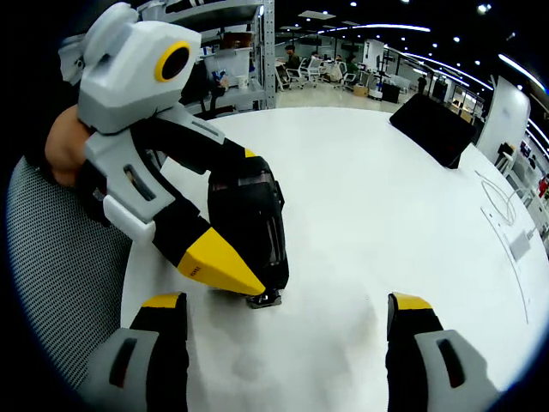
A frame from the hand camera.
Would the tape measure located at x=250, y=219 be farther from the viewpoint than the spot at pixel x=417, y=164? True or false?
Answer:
False
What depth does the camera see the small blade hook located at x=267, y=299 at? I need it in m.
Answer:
The depth is 0.123 metres.
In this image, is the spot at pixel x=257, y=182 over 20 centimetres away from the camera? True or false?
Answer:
False
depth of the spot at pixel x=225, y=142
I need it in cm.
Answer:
14.9 centimetres or so.
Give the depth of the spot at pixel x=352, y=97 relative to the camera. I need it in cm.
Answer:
319.1 centimetres, roughly.
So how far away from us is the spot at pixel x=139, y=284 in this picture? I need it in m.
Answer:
The camera is 0.134 metres from the spot at pixel x=139, y=284.
